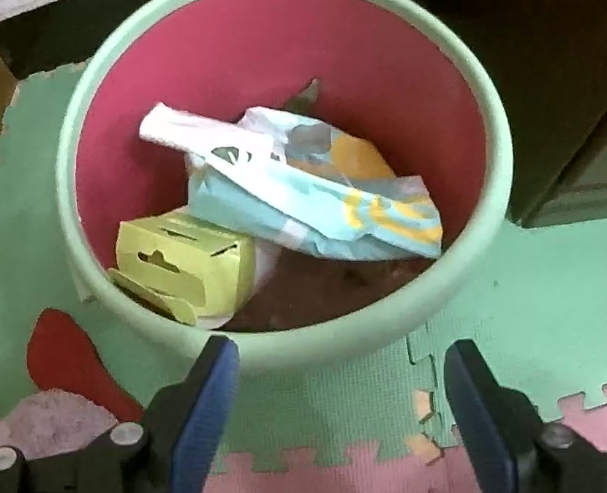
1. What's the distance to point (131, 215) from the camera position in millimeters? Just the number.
287
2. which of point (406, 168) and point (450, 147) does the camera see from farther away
point (406, 168)
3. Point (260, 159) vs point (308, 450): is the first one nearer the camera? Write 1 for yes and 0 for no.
1
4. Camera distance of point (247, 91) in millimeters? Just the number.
351
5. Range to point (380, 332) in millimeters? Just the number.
168
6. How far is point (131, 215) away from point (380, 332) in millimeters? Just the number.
195
